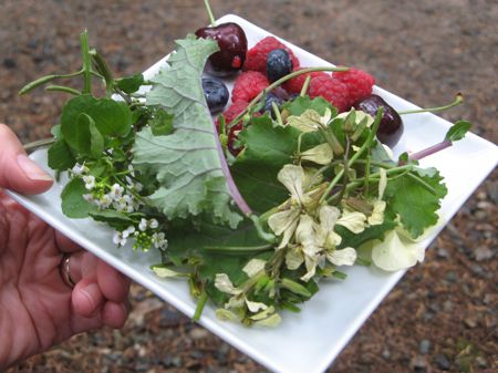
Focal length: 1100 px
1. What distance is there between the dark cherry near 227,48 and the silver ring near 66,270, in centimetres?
13.6 cm
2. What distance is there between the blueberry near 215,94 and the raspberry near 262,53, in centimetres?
3.6 cm
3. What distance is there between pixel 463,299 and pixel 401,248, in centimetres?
24.2 cm
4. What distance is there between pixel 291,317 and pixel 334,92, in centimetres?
10.9 cm
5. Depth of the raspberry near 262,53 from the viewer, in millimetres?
Depth: 503 mm.
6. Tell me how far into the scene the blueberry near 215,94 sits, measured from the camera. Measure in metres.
Looks like 0.482 m.
